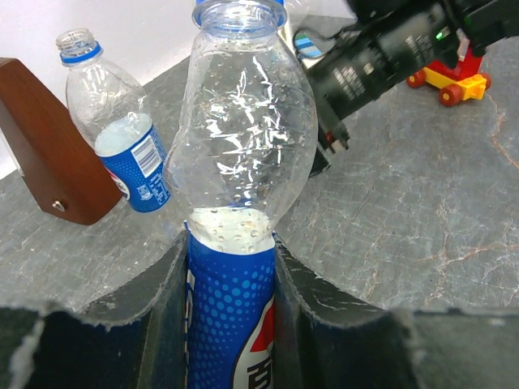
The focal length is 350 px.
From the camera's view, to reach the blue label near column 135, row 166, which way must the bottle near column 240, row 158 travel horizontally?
left

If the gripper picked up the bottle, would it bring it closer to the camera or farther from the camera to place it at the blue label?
farther

